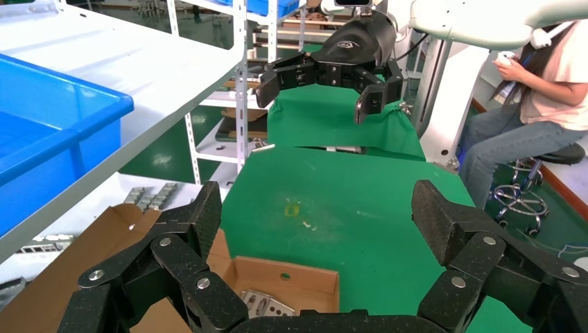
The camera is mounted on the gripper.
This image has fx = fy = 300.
Is pixel (84, 166) out past 60 cm from the camera?
A. No
B. Yes
A.
Looking at this photo, what's the depth of pixel (499, 200)?
A. 195.7 cm
B. 117.3 cm
A.
Estimate how far from the lens pixel (409, 230) is.
A. 65.1 cm
B. 44.2 cm
A.
Tell me the distance from the viewpoint to pixel (320, 244).
A. 12.7 cm
B. 60.7 cm
C. 27.8 cm
B.
What's the range from the camera to pixel (135, 53)?
A. 60.9 cm
B. 94.3 cm
C. 39.4 cm
D. 145.9 cm
A.
Tell me how far it is between pixel (270, 177) and pixel (135, 53).
A. 40.7 cm
B. 26.2 cm
A.
does pixel (270, 177) sit further than 100 cm away from the lens
A. Yes
B. No
B.
Could you estimate how far pixel (388, 195) is from the camera?
A. 140.6 cm
B. 75.2 cm
B.
